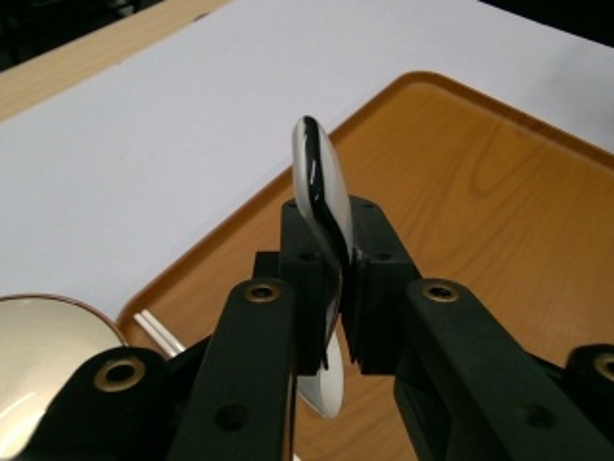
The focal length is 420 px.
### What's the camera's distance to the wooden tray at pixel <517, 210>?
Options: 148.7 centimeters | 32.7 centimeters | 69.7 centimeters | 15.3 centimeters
32.7 centimeters

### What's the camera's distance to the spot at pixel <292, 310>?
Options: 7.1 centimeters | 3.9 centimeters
7.1 centimeters

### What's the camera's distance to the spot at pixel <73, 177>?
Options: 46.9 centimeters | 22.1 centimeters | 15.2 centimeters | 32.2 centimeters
32.2 centimeters

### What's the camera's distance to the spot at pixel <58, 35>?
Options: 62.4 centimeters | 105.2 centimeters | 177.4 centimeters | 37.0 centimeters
105.2 centimeters

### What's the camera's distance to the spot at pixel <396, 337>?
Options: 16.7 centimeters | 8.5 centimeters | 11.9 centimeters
8.5 centimeters

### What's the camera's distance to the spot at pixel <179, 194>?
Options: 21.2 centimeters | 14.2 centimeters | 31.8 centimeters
31.8 centimeters

